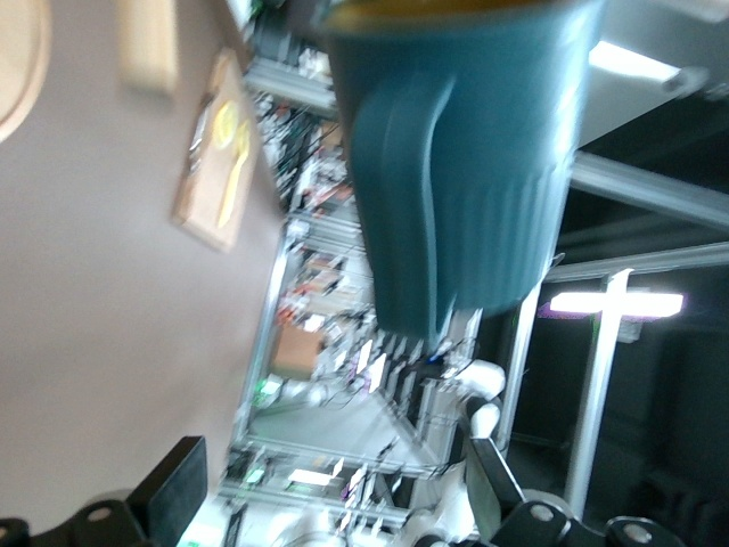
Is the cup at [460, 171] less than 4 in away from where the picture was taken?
No
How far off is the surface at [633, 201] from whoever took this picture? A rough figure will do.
35 in
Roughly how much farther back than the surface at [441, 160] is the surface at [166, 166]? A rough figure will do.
14 in
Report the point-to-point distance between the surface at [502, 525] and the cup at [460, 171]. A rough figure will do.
5 in
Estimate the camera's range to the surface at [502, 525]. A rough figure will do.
4 in
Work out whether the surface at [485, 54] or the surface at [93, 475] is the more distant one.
The surface at [93, 475]
